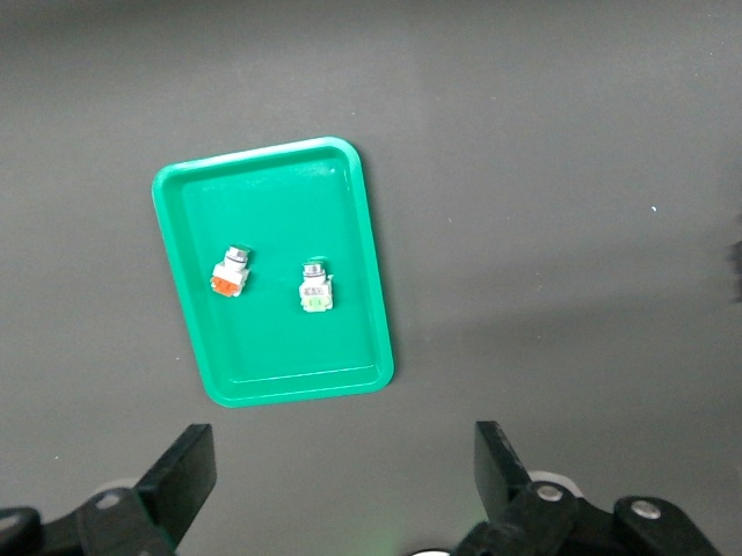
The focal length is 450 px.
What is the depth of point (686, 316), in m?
0.578
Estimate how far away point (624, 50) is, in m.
0.506
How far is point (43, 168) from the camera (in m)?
0.584
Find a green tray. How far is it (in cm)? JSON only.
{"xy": [290, 202], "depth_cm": 57.4}
